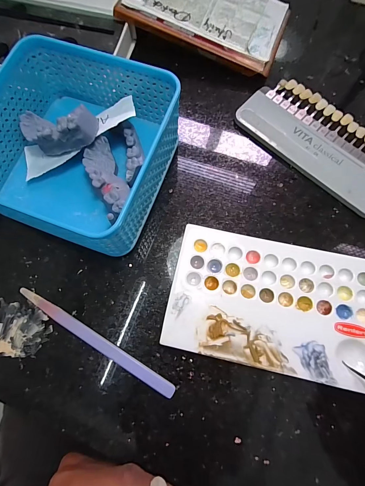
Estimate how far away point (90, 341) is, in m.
0.194
